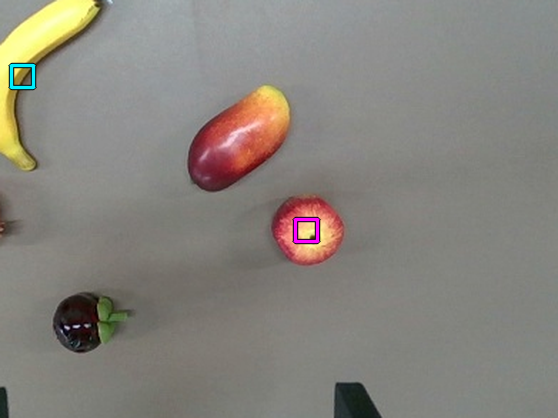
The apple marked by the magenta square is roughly 6.8 cm across.
